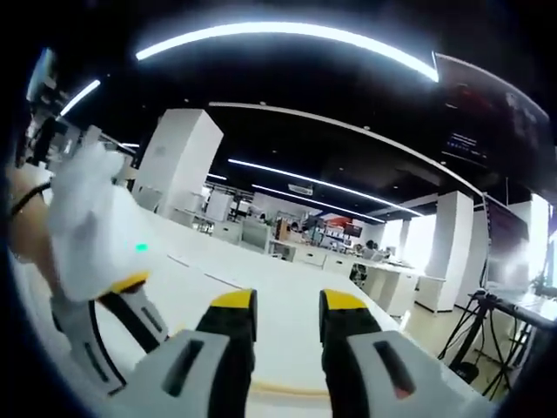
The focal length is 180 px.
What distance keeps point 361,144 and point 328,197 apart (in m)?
1.859

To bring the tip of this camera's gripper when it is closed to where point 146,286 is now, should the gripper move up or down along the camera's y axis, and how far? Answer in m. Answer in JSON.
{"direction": "down", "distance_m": 0.087}

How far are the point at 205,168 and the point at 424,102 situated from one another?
4010mm

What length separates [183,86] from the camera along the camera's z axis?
7.490 ft

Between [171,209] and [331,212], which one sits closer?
[171,209]

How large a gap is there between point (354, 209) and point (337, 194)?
60.1cm

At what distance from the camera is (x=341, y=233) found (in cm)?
437.5

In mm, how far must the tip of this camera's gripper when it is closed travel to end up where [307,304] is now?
391

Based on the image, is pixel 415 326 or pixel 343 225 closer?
pixel 415 326

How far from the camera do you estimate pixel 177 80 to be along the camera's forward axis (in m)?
2.119

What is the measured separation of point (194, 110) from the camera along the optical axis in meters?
2.716

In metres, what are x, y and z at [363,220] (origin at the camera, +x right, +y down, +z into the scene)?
(1.933, 0.239, 4.551)

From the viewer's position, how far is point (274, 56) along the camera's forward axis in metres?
1.660

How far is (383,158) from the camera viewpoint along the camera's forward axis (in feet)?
10.236

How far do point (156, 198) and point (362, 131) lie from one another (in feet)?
9.174

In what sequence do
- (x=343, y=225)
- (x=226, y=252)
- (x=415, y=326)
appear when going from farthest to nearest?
(x=343, y=225)
(x=415, y=326)
(x=226, y=252)

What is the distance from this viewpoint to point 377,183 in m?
4.136

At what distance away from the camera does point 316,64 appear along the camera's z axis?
169.2 centimetres

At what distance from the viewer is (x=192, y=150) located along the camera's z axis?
2.852 meters

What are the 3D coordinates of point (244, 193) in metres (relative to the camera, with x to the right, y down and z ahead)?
(-1.158, -0.464, 4.642)

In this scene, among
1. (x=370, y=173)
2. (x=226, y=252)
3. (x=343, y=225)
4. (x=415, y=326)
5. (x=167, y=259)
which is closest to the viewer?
(x=167, y=259)

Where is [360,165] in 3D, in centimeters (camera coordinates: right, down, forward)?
(151.7, -97.9, 363.6)

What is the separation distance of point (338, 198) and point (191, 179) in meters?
3.458

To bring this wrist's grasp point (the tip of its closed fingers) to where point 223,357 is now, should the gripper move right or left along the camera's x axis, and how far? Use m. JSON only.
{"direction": "left", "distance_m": 0.034}

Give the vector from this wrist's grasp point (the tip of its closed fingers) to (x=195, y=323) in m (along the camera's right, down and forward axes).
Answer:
(-0.160, 0.121, 0.093)

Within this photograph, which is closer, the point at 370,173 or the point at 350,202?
the point at 370,173

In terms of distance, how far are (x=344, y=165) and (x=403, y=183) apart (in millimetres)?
1496
